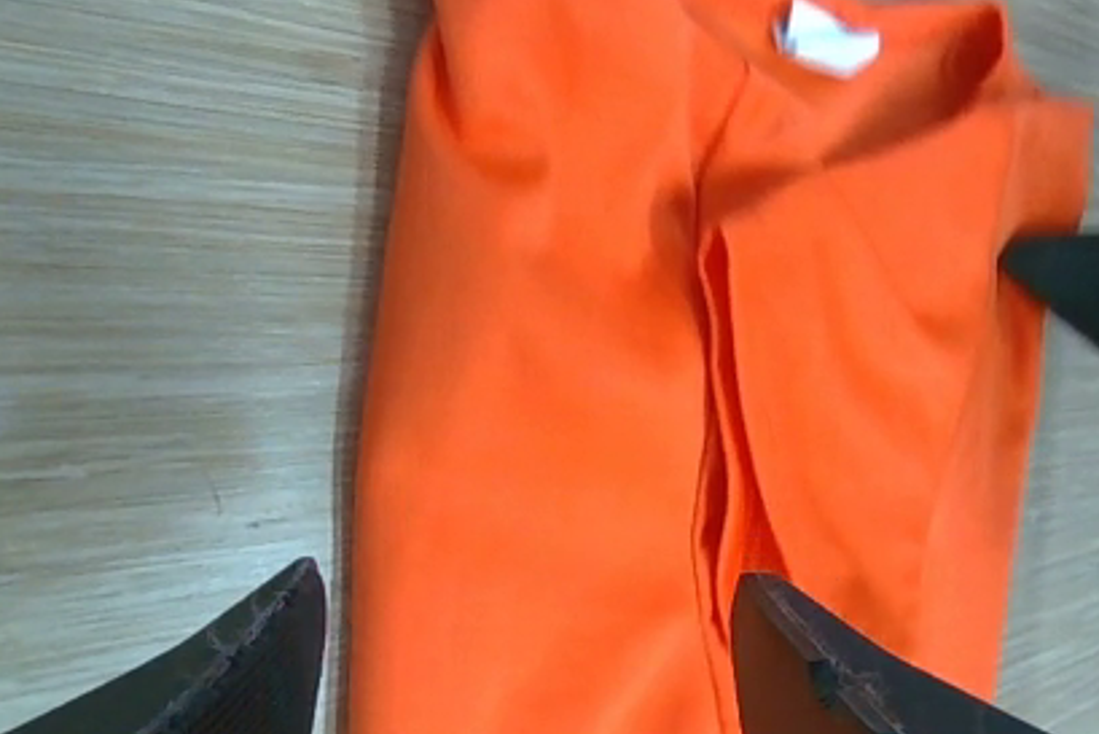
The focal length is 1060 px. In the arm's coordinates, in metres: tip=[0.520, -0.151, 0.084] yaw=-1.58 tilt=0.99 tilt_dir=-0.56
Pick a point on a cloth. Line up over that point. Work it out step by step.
Cloth: at (708, 337)
Where the gripper would land: (320, 532)
Error right in the image ≈ 0.093 m
Error up in the image ≈ 0.038 m
Image right, in the arm's axes = (cos(yaw), sin(yaw)) = (cos(-1.58), sin(-1.58)) = (-0.009, -1.000)
Image up, in the arm's axes = (-sin(yaw), cos(yaw)) = (1.000, -0.009)
Move = error right * image right + error up * image up = 0.093 * (-0.009, -1.000) + 0.038 * (1.000, -0.009) = (0.037, -0.093) m
Target = tip + move = (0.520, -0.151) + (0.037, -0.093) = (0.557, -0.244) m
Length of the move = sqrt(0.037^2 + (-0.093)^2) = 0.100 m
Already lined up (within 0.02 m)? 0.100 >= 0.02, so no
